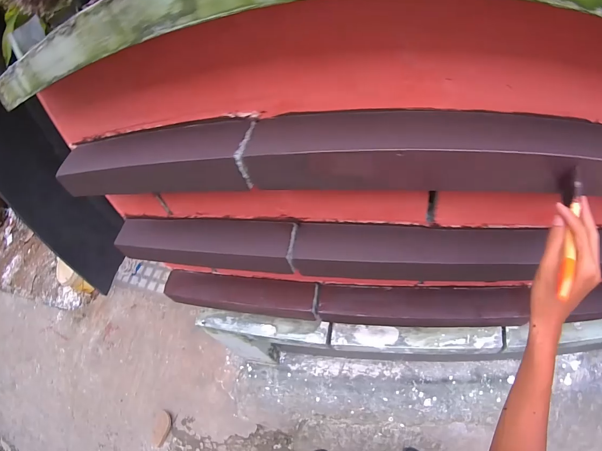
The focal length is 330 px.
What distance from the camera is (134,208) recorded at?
82.3cm

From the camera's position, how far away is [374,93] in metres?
0.423

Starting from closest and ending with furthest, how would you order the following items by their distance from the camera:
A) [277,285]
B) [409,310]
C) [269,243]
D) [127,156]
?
1. [127,156]
2. [269,243]
3. [409,310]
4. [277,285]

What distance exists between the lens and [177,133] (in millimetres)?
554

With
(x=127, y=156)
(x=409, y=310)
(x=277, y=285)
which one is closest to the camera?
(x=127, y=156)

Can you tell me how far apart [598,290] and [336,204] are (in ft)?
2.866

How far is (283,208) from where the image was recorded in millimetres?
691

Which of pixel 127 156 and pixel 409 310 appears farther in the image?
pixel 409 310

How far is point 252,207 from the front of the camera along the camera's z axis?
0.710 metres

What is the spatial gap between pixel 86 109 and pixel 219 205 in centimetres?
37.4

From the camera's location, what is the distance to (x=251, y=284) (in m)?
0.967

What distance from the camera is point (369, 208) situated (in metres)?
0.628

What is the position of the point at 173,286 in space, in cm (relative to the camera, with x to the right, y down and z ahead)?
(-41.5, 19.6, 100.4)

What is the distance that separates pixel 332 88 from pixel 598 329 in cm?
122.3

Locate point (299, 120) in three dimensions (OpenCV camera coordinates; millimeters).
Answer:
(-4, -158, 481)

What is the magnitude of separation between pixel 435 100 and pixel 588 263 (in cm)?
29.1

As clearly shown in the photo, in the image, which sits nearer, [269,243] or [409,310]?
[269,243]

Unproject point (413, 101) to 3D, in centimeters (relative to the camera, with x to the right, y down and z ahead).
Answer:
(15.3, -17.1, 41.4)

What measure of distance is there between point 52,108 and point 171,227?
1.412ft

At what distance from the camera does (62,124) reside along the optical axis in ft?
1.945

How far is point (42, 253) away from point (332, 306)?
11.969 ft

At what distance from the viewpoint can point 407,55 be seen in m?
0.376
